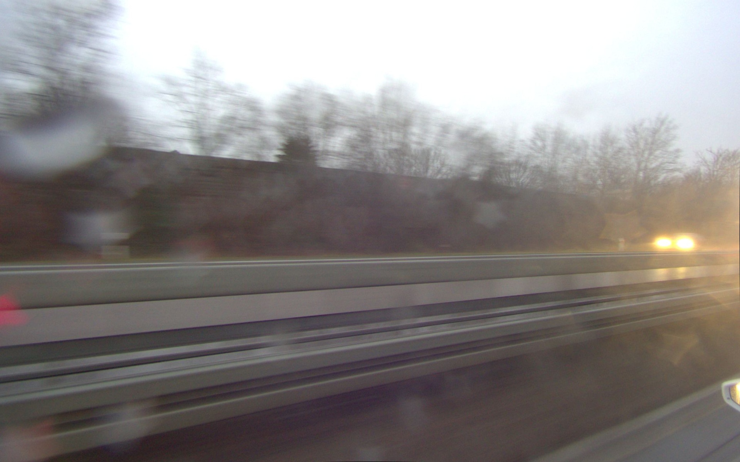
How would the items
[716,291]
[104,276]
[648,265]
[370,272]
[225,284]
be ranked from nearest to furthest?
1. [104,276]
2. [225,284]
3. [370,272]
4. [648,265]
5. [716,291]

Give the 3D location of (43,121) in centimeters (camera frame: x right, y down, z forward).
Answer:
(-1485, -488, 1712)

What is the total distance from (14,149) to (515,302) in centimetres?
1998

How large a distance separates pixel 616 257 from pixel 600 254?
0.85 ft

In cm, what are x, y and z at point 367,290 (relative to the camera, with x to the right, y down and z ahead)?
(-4, 43, 297)

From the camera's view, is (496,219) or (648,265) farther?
(496,219)

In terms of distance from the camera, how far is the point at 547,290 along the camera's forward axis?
13.9 ft

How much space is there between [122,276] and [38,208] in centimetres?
1871

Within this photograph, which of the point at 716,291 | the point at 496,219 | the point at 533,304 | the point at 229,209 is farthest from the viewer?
the point at 496,219

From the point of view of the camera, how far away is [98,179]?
20065 millimetres

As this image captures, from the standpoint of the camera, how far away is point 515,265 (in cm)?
362

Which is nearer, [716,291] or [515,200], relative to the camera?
[716,291]

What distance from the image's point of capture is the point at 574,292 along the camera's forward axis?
4534mm

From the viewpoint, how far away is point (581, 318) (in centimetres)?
386

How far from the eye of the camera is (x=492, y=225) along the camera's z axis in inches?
1116

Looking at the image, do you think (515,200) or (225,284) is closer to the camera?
(225,284)

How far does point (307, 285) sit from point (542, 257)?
2.56m

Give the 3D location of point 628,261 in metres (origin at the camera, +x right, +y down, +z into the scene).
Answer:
(3.13, 0.33, 4.64)

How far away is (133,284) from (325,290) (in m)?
1.11

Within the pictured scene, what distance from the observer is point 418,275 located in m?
3.02

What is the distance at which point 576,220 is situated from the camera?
33.0 m

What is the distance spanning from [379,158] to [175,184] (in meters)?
12.6

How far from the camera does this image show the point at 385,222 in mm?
22108
